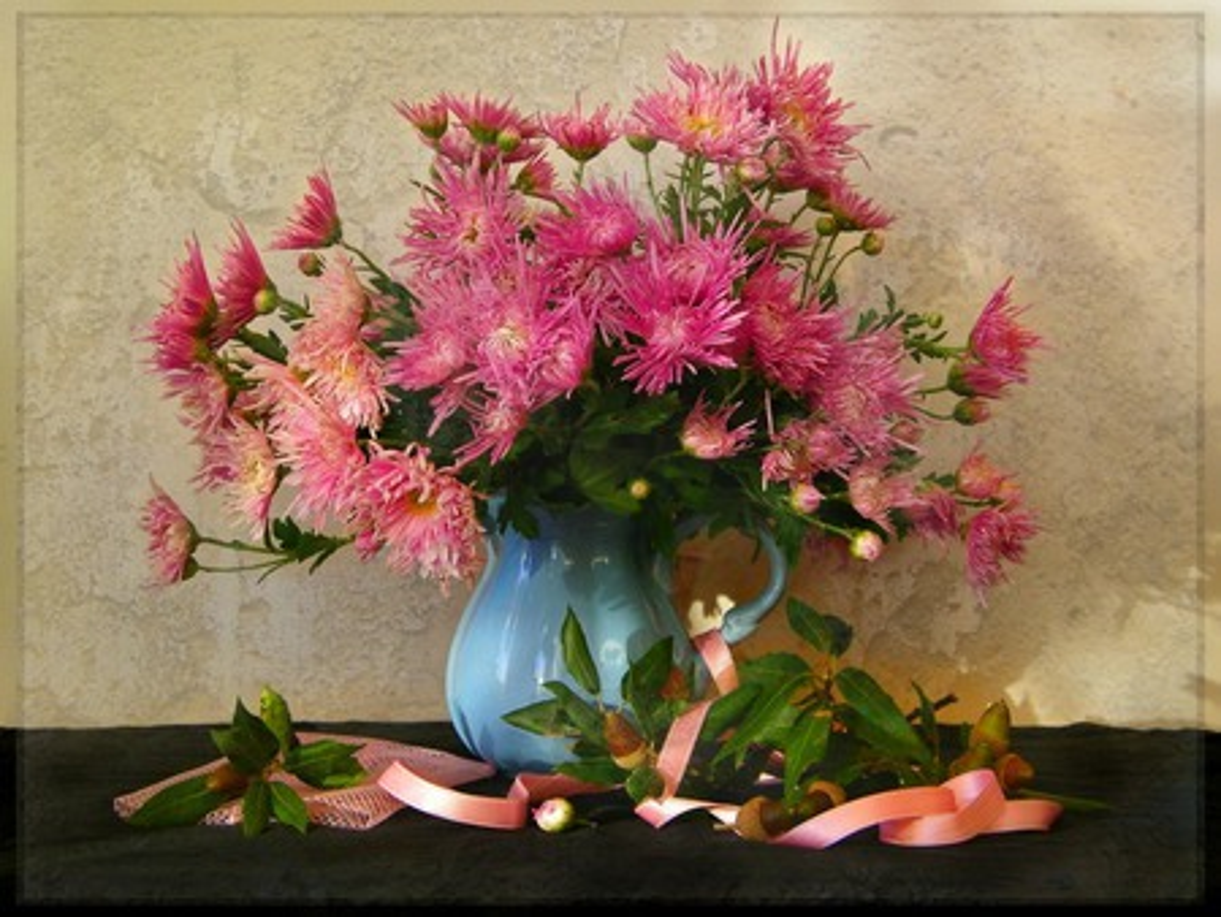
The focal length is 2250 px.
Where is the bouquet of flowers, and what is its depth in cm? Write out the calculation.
Pixel: (590, 345)
Endpoints: (158, 370), (1021, 313)
Size in the image = √((1021 - 158)² + (370 - 313)²) = 865 px
Physical size ≈ 44.8 cm
Depth = focal length · physical size / size in the image = 2250 · 44.8 / 865 = 116.5 cm
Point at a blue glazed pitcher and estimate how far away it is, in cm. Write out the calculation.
Pixel: (538, 611)
Endpoints: (449, 698), (769, 538)
Size in the image = √((769 - 449)² + (698 - 538)²) = 358 px
Physical size ≈ 19.5 cm
Depth = focal length · physical size / size in the image = 2250 · 19.5 / 358 = 122.6 cm
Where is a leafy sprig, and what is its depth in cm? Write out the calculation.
Pixel: (771, 731)
Endpoints: (506, 714), (1097, 807)
Size in the image = √((1097 - 506)² + (807 - 714)²) = 598 px
Physical size ≈ 30.5 cm
Depth = focal length · physical size / size in the image = 2250 · 30.5 / 598 = 114.8 cm
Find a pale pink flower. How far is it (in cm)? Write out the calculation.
Pixel: (343, 348)
Endpoints: (329, 259), (354, 424)
Size in the image = √((354 - 329)² + (424 - 259)²) = 167 px
Physical size ≈ 8.5 cm
Depth = focal length · physical size / size in the image = 2250 · 8.5 / 167 = 114.5 cm
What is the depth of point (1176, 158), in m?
1.453
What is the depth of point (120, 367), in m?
1.471
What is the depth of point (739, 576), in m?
1.436
